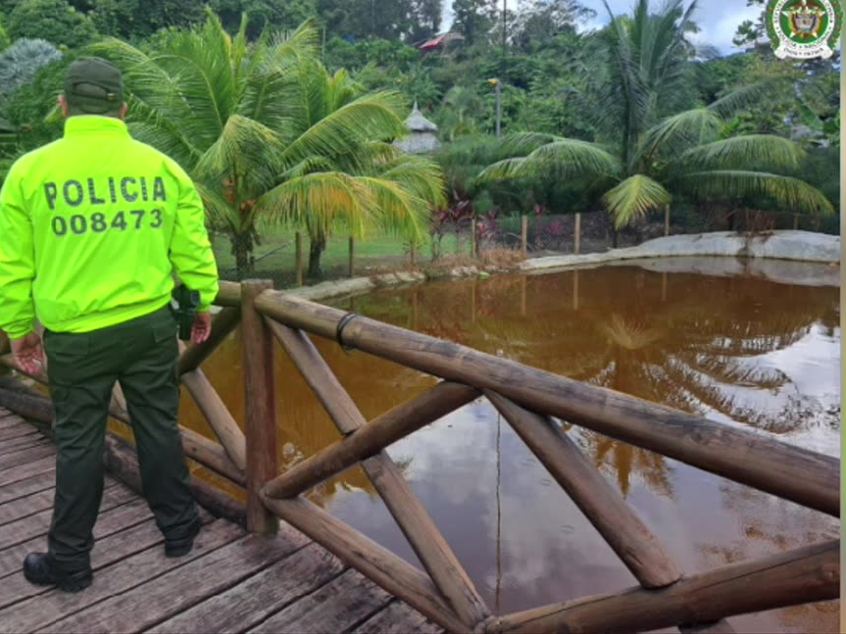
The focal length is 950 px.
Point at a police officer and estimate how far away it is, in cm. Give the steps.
Position in the image: (100, 308)
Endpoints: (88, 59), (88, 583)
Size in the image = 583 - 59 = 524 px
Real size ≈ 173.0 cm
Depth = focal length × real size / size in the image = 950 × 173.0 / 524 = 313.6 cm
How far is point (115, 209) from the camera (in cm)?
310.2
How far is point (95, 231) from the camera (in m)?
3.077
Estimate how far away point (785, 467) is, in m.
2.168
